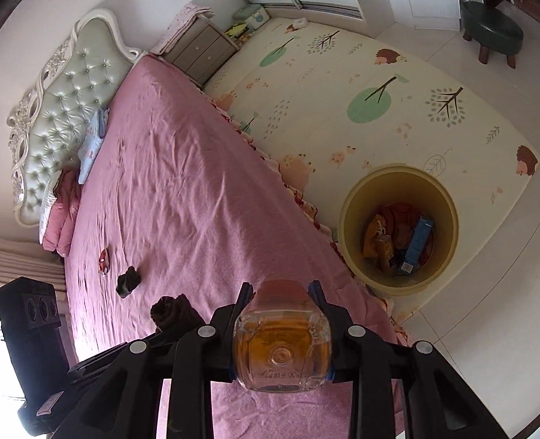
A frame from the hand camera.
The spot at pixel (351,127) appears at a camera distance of 0.820 m.
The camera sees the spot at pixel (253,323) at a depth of 0.076 m.
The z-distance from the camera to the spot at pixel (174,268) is 0.405 m.
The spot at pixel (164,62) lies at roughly 1.155 m from the camera.
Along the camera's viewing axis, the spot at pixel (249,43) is 1.367 m out.
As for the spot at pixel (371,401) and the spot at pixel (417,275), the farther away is the spot at pixel (417,275).
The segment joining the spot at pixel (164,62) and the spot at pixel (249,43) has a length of 0.652 m.
